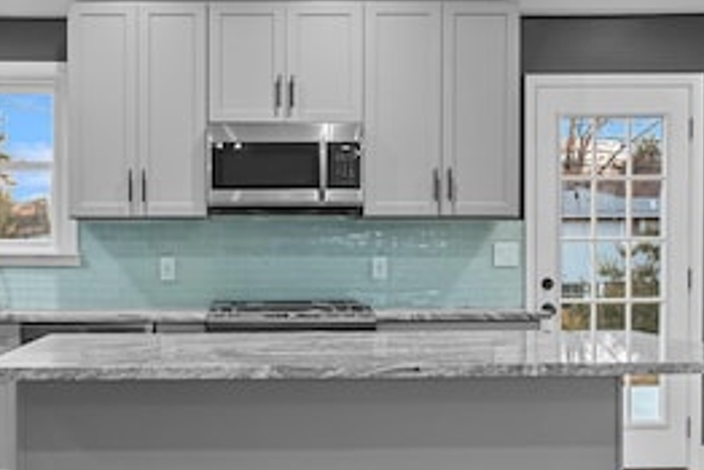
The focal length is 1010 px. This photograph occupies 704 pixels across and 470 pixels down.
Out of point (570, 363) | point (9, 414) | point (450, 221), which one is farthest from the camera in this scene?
point (450, 221)

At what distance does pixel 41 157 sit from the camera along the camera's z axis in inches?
204

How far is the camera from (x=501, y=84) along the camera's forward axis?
16.5 ft

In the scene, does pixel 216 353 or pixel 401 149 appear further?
pixel 401 149

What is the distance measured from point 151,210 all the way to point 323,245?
0.96m

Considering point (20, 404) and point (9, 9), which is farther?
point (9, 9)

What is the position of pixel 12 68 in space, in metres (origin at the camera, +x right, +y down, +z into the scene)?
(-1.76, -0.86, 5.11)

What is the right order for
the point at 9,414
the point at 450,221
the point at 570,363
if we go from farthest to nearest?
the point at 450,221 > the point at 9,414 > the point at 570,363

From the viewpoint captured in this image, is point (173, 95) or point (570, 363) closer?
point (570, 363)

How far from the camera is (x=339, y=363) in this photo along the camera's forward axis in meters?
2.50

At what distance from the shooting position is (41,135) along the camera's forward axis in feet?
17.0

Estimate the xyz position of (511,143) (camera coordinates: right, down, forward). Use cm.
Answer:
(75, -43, 502)

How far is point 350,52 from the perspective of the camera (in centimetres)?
494

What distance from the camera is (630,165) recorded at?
5535mm

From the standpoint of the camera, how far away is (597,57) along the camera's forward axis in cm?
554

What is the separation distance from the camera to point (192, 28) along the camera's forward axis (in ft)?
15.9

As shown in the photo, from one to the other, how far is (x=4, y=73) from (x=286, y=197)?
1646mm

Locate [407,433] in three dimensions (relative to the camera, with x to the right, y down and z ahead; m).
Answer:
(0.15, 0.55, 2.80)

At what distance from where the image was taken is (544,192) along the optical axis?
215 inches

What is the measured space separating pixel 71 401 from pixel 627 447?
11.9ft

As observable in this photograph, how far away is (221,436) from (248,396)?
13 centimetres

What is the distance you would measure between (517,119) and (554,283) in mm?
956

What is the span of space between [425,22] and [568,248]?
4.67 ft
